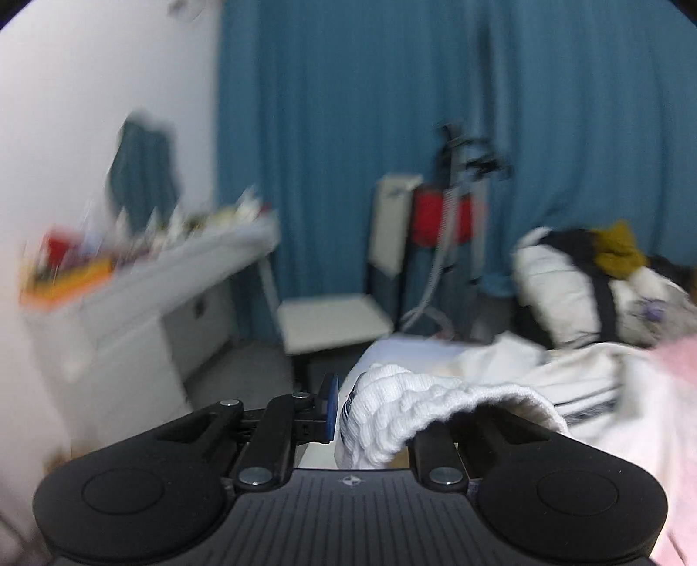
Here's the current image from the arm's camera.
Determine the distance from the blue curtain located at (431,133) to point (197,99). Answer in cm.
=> About 129.4cm apart.
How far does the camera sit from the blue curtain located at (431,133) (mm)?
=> It's 1314mm away.
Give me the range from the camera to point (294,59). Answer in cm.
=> Depth: 133.7cm.
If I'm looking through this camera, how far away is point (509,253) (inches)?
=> Looks like 53.6in.
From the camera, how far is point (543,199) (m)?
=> Looks like 1.219m.
